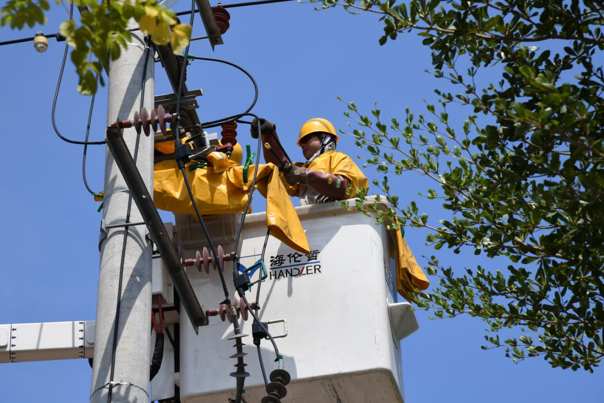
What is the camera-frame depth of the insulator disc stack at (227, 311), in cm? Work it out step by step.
Opposite edges: (205, 312), (247, 308)
Actual size across the view ≈ 27.1 cm
Size in pixels = √((247 − 205)² + (312 − 308)²) = 42 px
Focal length ≈ 1620 px
Distance from the camera = focal length × actual size / size in pixels = 1620 × 27.1 / 42 = 1045.3 cm
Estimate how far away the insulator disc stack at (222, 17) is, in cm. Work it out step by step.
Opposite edges: (218, 4), (227, 30)
Actual size across the view ≈ 21.9 cm
Size in pixels = √((227 − 218)² + (30 − 4)²) = 28 px
Distance from the camera = focal length × actual size / size in pixels = 1620 × 21.9 / 28 = 1267.1 cm
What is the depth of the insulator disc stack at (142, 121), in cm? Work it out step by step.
Opposite edges: (111, 125), (171, 118)
Actual size across the view ≈ 35.0 cm
Size in pixels = √((171 − 111)² + (125 − 118)²) = 60 px
Distance from the camera = focal length × actual size / size in pixels = 1620 × 35.0 / 60 = 945.0 cm
